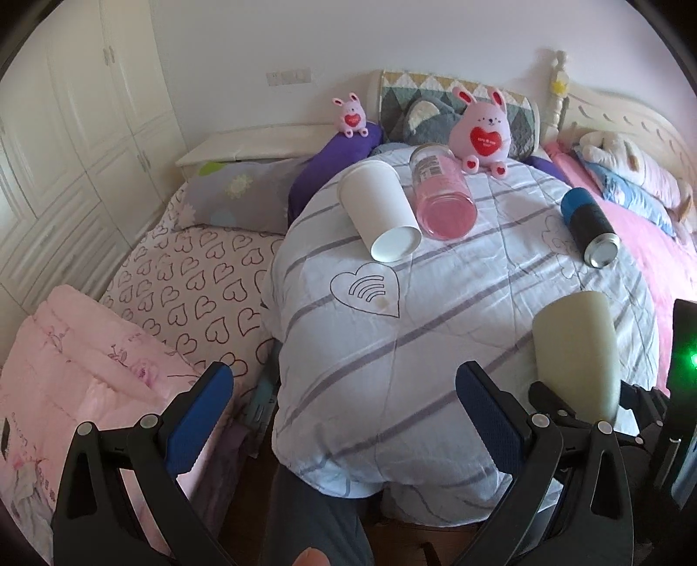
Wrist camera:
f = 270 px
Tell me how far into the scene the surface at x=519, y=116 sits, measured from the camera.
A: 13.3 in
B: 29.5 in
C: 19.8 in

B

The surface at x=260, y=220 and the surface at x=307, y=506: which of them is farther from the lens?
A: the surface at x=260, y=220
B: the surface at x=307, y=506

A

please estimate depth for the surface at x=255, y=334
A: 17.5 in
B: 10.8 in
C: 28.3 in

C

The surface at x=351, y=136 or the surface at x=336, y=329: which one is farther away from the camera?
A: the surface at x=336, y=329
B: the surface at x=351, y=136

B

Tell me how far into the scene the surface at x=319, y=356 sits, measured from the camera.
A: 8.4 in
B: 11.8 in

A

